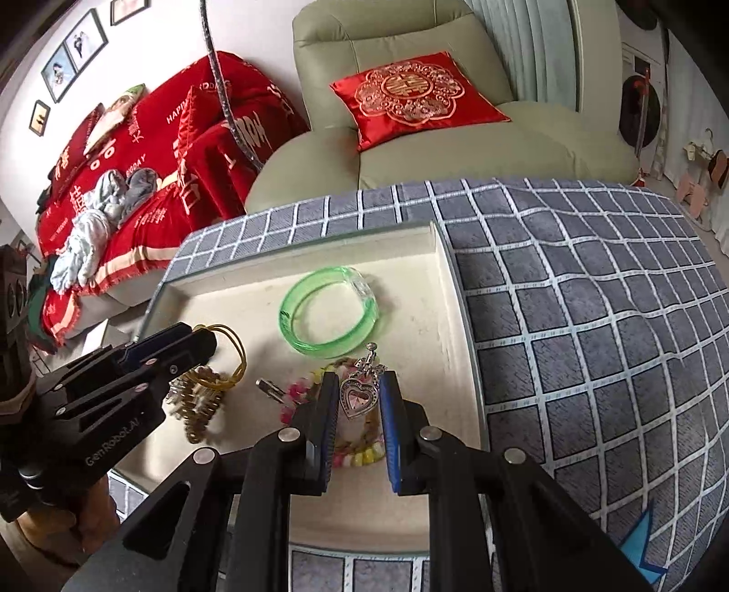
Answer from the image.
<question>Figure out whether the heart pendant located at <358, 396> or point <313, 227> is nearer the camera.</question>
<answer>Looks like the heart pendant located at <358, 396>.</answer>
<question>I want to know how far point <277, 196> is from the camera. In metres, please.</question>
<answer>0.499 m, roughly.</answer>
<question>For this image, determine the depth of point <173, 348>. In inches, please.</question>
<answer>Close to 5.2 in.</answer>
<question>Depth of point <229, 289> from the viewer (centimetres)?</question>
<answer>Its depth is about 26.4 cm.</answer>
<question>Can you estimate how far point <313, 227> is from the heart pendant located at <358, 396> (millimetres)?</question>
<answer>That's roughly 214 mm.</answer>
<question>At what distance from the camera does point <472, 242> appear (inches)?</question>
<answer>8.7 in, roughly.</answer>
